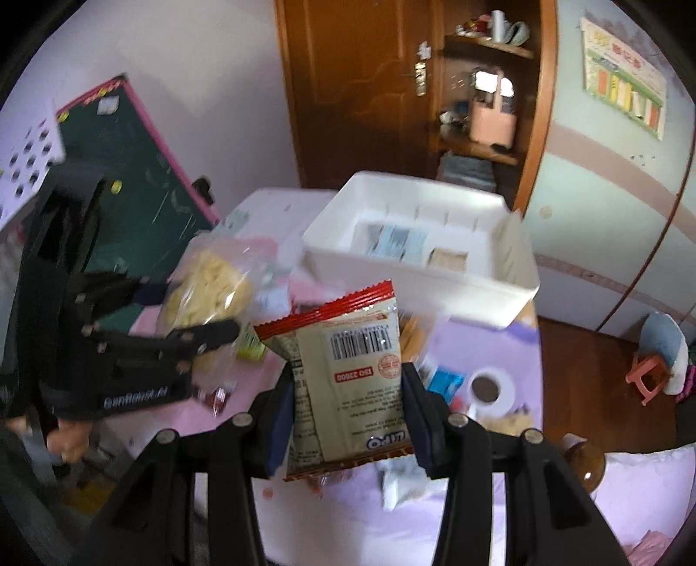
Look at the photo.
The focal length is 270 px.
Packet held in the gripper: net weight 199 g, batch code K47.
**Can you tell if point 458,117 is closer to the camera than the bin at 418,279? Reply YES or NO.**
NO.

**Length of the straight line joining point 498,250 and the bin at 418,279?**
23.9 centimeters.

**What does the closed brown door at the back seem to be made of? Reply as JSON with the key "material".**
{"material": "wood"}

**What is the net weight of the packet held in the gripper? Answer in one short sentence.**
The packet's net weight is 199 g.

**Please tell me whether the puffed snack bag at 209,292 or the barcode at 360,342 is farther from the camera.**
The puffed snack bag.

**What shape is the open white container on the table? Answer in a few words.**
Rectangular

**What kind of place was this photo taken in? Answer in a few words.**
A room in a home

